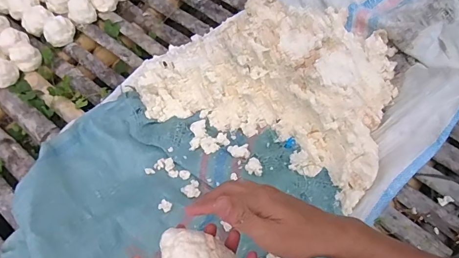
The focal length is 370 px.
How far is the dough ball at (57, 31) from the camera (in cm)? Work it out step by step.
Edge pixels: (43, 31), (75, 31)
Physical size ~ 8.6 cm
Apparent size = 75 - 43 = 32 px
Distance from the camera = focal length * physical size / apparent size = 370 * 8.6 / 32 = 99.4 cm
